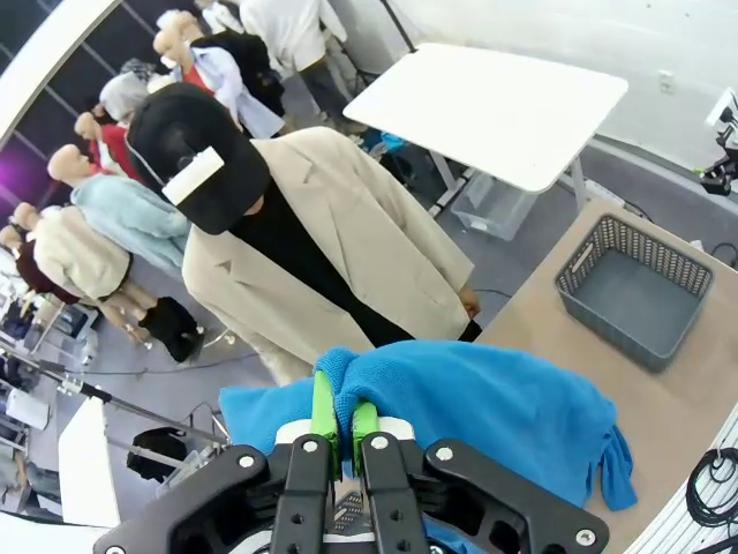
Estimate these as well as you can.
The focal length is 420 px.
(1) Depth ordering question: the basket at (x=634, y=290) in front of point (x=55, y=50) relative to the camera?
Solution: Yep
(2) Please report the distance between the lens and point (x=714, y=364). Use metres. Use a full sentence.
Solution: Looking through the camera, point (x=714, y=364) is about 0.637 metres away.
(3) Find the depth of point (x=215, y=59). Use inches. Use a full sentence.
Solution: Relative to the camera, point (x=215, y=59) sits at a depth of 79.4 inches.
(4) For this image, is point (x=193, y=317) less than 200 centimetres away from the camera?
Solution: Nope
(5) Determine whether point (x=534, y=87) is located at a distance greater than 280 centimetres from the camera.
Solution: Nope
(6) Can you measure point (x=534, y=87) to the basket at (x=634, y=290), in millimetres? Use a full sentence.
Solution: Point (x=534, y=87) and the basket at (x=634, y=290) sit about 881 millimetres from each other.
